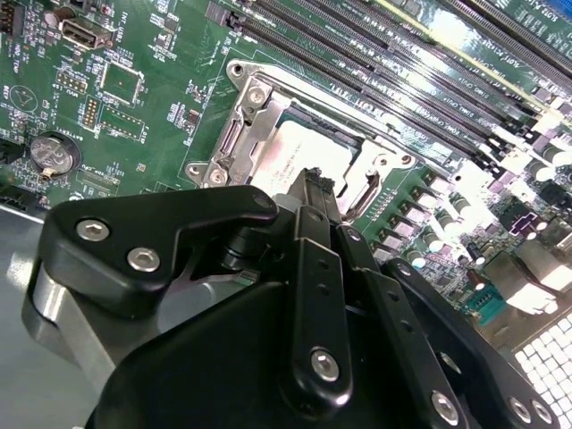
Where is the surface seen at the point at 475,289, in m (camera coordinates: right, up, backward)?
(0.117, -0.048, -0.216)

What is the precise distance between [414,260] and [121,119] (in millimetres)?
176

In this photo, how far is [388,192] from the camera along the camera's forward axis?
19.2 centimetres

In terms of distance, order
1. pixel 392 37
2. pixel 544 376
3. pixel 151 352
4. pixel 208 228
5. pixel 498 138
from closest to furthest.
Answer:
pixel 151 352 < pixel 208 228 < pixel 392 37 < pixel 498 138 < pixel 544 376

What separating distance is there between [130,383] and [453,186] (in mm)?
181

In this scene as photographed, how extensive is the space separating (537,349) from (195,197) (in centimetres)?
21.1

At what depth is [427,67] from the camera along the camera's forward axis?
0.156 meters

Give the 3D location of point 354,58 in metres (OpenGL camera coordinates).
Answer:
(0.030, 0.067, -0.153)

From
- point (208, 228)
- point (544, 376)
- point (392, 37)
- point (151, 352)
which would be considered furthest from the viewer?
point (544, 376)

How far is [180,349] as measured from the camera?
2.50 inches

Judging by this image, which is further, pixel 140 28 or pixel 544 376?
pixel 544 376

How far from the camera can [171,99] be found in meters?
0.165

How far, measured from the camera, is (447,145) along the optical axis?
0.574 ft

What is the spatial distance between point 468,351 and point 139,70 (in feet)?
0.546

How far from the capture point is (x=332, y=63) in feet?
0.508

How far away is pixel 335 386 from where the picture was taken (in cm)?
6.3

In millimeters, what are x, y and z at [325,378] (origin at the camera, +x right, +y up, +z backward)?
(7, -30, -63)

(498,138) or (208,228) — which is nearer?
(208,228)

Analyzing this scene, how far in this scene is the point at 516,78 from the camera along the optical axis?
0.159m

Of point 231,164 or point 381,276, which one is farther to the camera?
point 231,164

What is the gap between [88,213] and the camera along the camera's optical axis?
0.078 metres

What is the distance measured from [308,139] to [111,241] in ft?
0.370

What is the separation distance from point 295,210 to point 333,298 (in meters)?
0.050
